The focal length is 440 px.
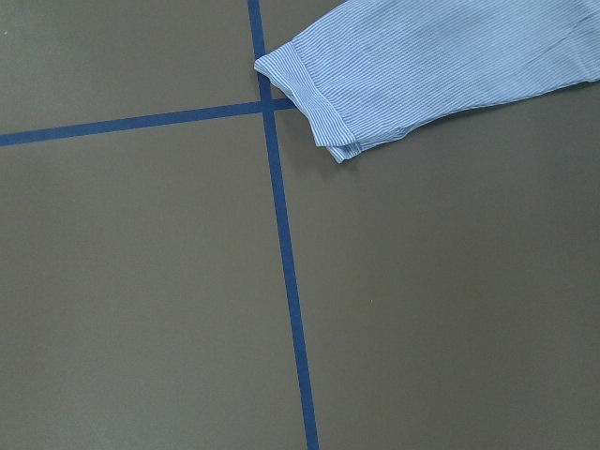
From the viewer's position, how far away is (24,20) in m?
0.379

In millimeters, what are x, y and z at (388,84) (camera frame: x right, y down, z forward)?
(77, -125, 380)

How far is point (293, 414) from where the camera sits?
37.8 cm

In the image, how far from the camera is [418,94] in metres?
0.383

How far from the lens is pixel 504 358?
1.253ft

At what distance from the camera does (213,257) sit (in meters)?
0.379

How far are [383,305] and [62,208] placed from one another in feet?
0.957

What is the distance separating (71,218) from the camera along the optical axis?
37.7 centimetres

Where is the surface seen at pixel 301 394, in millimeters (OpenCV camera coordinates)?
(1, 145, 378)

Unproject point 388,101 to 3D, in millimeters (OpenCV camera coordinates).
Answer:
(77, -110, 381)

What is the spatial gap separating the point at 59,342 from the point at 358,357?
0.850 ft

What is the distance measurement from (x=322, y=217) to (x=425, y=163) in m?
0.102

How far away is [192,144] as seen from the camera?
0.380 m

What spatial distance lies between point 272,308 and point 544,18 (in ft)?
1.166

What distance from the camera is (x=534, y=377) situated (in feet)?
1.254

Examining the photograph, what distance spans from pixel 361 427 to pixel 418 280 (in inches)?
5.39

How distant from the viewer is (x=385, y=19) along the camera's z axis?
15.12 inches

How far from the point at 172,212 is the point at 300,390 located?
19.1cm
